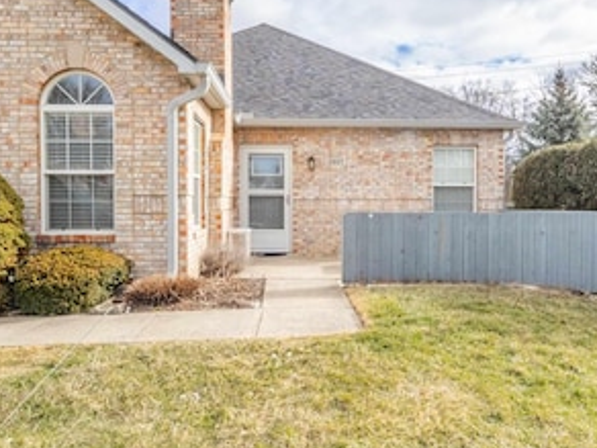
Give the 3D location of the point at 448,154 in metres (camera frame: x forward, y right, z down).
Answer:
(12.51, 3.61, -1.65)

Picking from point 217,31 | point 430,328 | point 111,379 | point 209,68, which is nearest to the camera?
point 111,379

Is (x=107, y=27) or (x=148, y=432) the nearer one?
(x=148, y=432)

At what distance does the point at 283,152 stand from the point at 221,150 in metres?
2.20

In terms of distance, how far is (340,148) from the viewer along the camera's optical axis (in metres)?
12.3

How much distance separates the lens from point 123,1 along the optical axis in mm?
7688

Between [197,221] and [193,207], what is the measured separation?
1.58 feet

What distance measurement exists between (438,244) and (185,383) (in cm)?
492

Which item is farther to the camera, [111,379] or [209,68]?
[209,68]

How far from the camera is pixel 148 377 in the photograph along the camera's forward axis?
441cm

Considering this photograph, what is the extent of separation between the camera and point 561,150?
414 inches

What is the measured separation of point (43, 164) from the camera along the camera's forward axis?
313 inches

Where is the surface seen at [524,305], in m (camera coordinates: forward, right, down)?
(6.25, 2.72, 0.98)

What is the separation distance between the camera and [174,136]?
782cm

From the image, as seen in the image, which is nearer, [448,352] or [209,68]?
[448,352]

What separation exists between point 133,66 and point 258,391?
5.67m

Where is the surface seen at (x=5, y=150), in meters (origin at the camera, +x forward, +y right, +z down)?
(7.85, -4.22, -1.06)

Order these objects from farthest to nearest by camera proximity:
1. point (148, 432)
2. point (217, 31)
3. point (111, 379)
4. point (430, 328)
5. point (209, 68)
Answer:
point (217, 31) > point (209, 68) > point (430, 328) > point (111, 379) > point (148, 432)

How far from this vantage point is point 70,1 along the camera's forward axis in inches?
310

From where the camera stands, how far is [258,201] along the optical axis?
12.4 metres

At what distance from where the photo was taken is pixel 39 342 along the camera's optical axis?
5.53 meters

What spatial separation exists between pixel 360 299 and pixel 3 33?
6390 mm

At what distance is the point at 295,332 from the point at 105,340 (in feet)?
6.38
